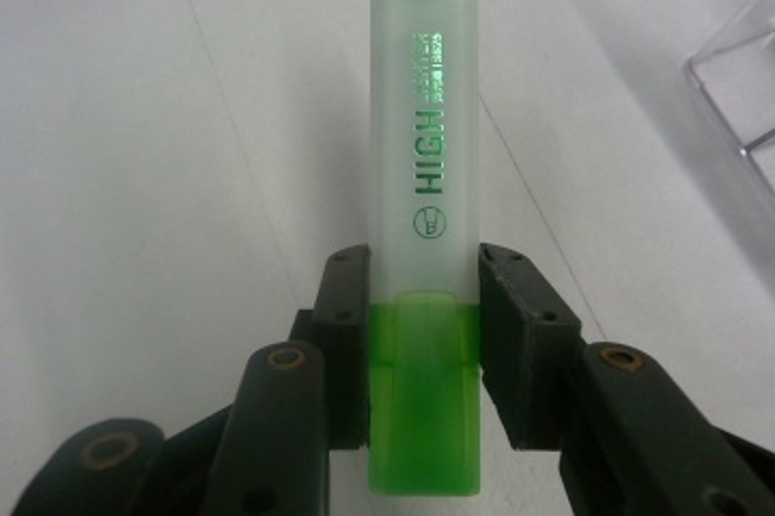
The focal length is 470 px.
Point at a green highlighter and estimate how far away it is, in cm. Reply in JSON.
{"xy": [423, 29], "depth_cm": 8.7}
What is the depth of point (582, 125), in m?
0.177
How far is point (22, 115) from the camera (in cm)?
17.2
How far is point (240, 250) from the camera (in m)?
0.162
